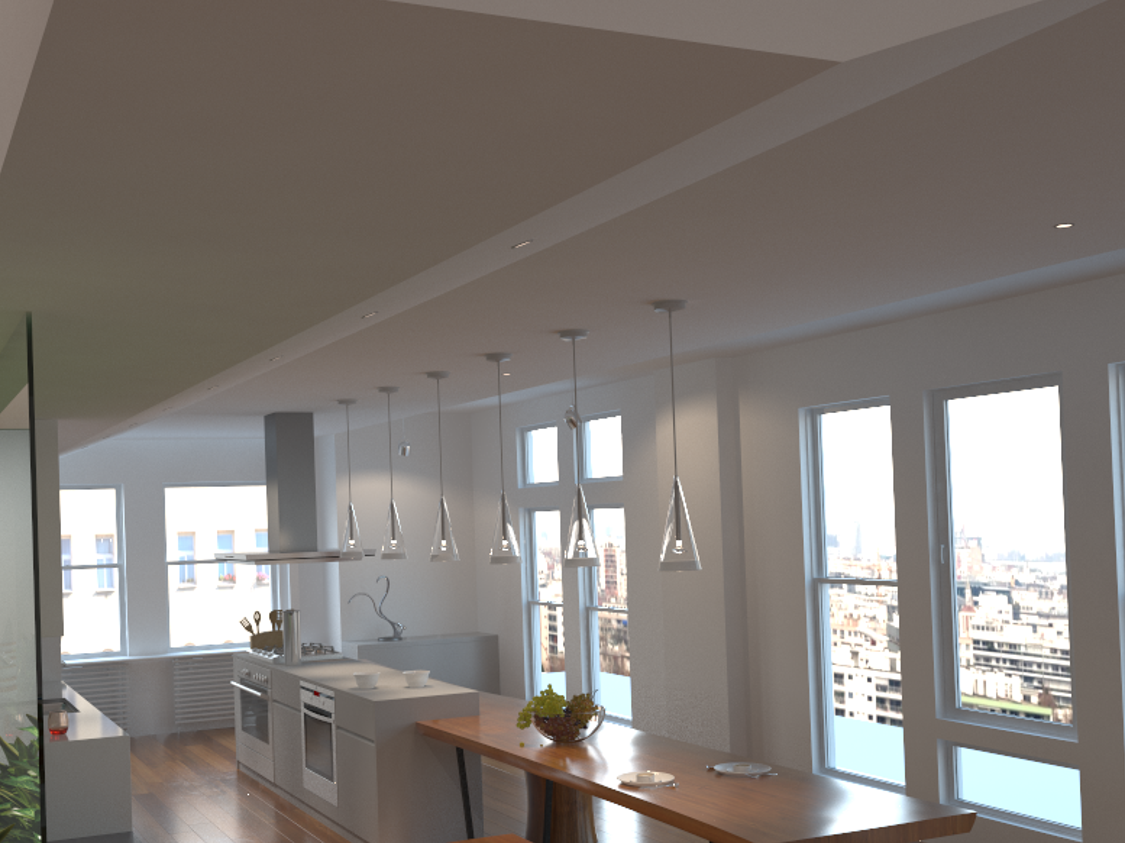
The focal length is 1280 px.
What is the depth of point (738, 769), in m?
5.12
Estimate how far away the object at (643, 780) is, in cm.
500.7
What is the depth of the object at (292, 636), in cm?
845.9
